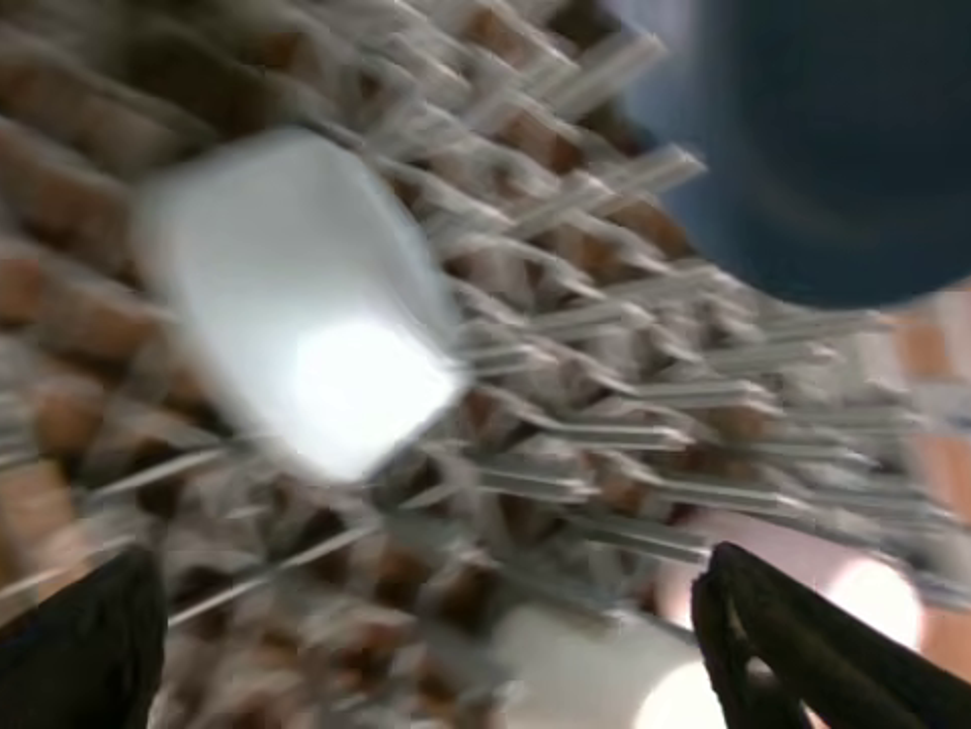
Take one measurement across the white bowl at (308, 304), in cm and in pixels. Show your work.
Actual span ≈ 10.3 cm
Opposite edges: (216, 154), (398, 448)
Apparent span = sqrt((398 - 216)^2 + (448 - 154)^2) = 346 px
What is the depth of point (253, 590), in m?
0.267
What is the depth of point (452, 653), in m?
0.294
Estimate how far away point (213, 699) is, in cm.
26.3
